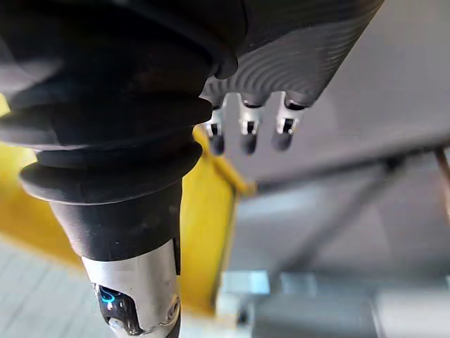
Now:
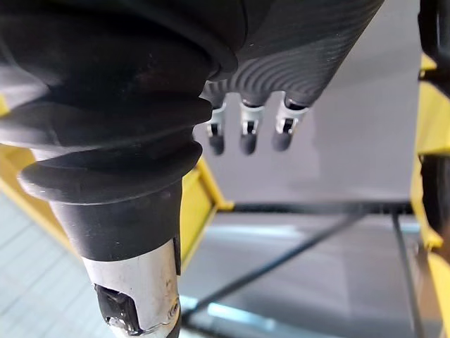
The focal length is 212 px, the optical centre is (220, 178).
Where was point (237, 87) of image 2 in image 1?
on the gripper
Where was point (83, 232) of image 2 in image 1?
on the gripper
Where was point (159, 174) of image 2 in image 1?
on the gripper
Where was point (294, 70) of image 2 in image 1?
on the gripper
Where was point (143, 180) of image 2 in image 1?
on the gripper
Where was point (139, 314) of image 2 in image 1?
on the gripper
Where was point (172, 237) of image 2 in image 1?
on the gripper
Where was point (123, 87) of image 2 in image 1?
on the gripper
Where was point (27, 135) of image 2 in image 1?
on the gripper
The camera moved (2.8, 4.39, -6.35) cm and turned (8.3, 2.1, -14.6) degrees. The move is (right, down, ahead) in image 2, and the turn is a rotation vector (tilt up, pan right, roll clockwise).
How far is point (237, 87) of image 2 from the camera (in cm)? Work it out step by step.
Match in image 1: it moves with the camera, so can't triangulate
Estimated depth ~ 9.8 cm
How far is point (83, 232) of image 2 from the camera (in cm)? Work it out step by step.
Match in image 1: it moves with the camera, so can't triangulate
Estimated depth ~ 7.4 cm
